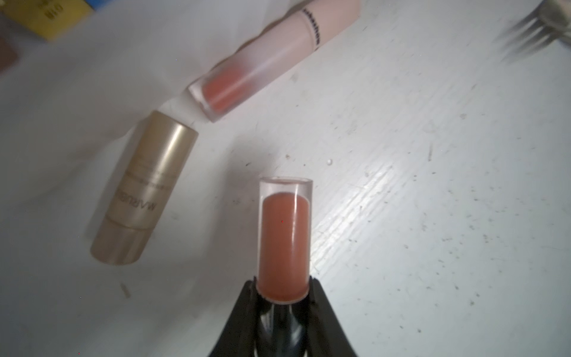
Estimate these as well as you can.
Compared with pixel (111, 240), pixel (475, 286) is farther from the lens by 5.1 cm.
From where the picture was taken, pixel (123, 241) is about 8.7 cm away.
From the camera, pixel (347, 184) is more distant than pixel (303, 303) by 4.2 cm.
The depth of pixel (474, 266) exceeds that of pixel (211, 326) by 2.6 cm.
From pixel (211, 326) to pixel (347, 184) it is 10.6 cm.
